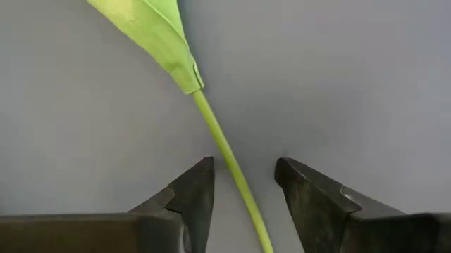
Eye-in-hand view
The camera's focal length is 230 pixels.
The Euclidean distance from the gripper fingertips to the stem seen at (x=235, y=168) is 6 millimetres.
